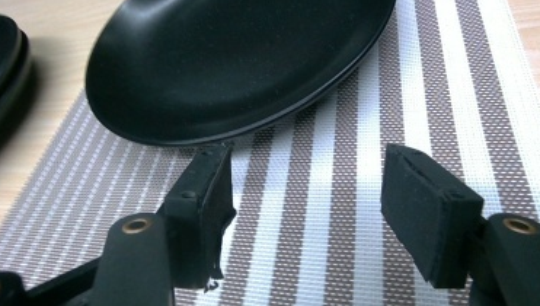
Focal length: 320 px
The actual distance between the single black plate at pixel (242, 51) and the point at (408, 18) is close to 11 centimetres.
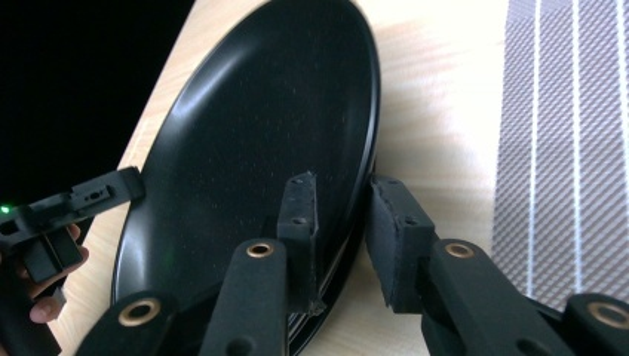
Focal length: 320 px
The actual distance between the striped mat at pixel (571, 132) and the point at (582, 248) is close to 4 centimetres.
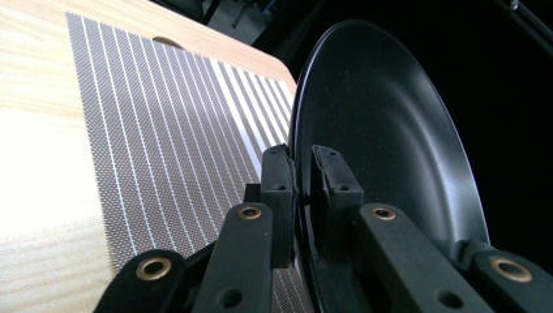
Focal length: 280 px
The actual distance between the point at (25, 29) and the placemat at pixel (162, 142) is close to 12 centimetres.
